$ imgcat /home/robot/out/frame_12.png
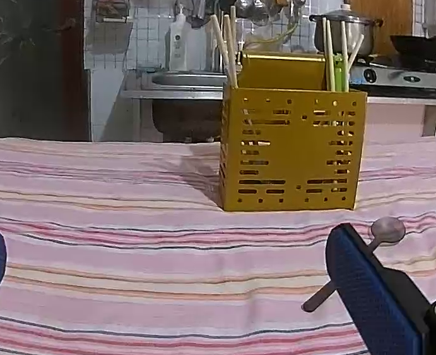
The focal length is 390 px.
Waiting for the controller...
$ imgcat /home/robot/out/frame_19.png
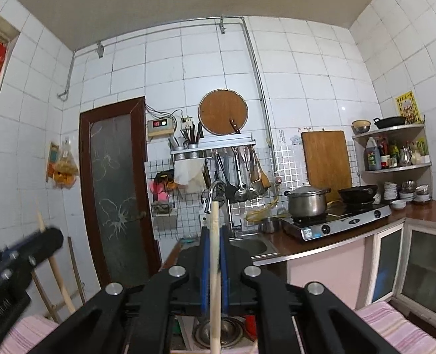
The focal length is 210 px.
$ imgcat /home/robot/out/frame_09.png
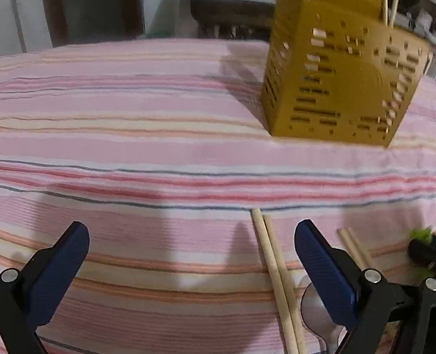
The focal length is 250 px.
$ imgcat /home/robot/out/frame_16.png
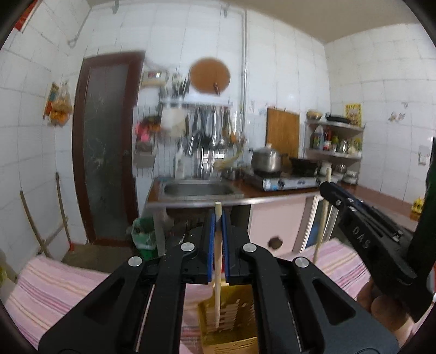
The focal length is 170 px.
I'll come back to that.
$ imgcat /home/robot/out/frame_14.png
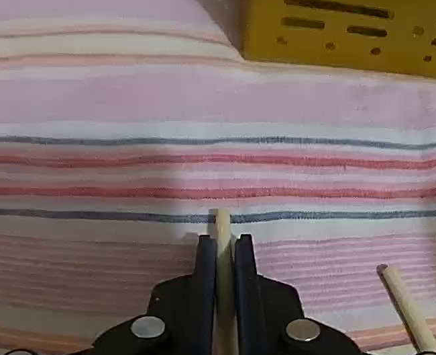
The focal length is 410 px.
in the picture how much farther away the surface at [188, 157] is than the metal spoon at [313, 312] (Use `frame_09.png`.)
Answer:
around 7.1 centimeters
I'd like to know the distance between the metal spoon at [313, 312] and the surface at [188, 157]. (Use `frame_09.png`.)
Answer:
around 14.7 centimeters
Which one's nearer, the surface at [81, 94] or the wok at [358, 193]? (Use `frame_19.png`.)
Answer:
the wok at [358, 193]
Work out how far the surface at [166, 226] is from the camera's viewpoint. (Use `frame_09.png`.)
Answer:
around 16.0 centimeters
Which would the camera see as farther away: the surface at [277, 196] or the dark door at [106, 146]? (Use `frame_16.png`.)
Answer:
the dark door at [106, 146]
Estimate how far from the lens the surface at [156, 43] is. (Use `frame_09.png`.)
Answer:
around 33.1 centimeters
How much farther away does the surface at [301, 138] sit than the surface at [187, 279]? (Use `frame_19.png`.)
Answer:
around 140.6 centimeters
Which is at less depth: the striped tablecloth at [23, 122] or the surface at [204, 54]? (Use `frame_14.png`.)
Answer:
the striped tablecloth at [23, 122]
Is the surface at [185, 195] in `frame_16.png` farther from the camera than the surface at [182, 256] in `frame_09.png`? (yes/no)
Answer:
yes
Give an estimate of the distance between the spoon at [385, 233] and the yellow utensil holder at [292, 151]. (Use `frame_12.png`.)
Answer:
around 12.8 centimeters
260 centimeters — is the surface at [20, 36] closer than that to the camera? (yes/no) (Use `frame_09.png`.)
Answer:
yes
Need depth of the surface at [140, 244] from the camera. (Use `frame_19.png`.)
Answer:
around 145.1 centimeters
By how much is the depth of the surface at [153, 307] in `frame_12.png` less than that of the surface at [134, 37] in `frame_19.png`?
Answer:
124.4 centimeters
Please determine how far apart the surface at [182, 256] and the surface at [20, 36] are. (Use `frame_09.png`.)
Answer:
around 182.3 centimeters
